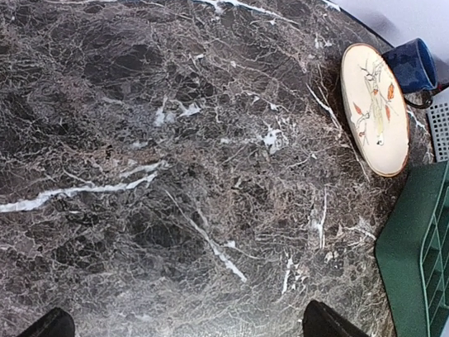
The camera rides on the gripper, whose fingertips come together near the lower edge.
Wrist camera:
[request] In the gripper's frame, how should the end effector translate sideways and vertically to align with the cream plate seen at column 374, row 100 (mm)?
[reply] Shift 283 millimeters right and 49 millimeters up.
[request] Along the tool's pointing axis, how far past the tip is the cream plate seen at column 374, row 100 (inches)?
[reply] Estimated 11.9 inches.
